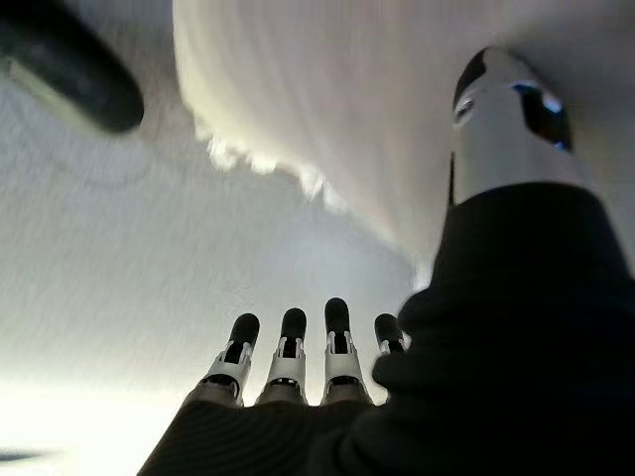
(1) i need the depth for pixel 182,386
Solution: Its depth is about 454 mm.
